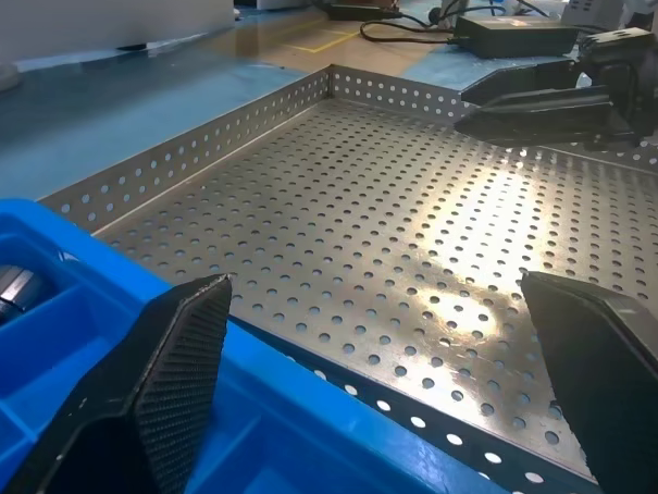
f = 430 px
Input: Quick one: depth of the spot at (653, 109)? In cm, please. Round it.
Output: 23 centimeters
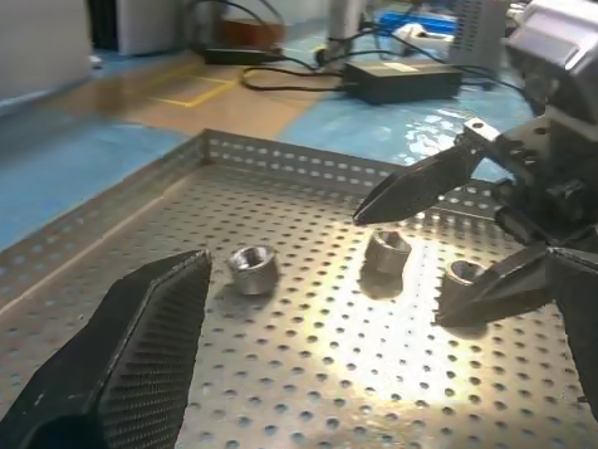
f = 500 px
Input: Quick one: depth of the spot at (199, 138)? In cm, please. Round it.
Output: 54 centimeters
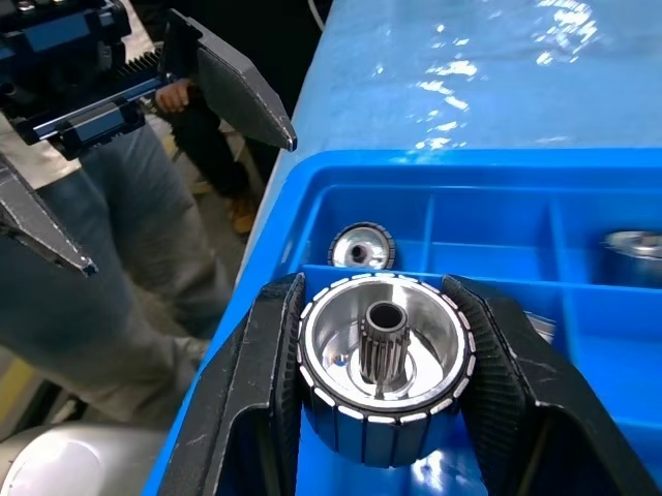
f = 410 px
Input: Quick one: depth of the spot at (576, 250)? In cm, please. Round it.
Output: 18 centimeters
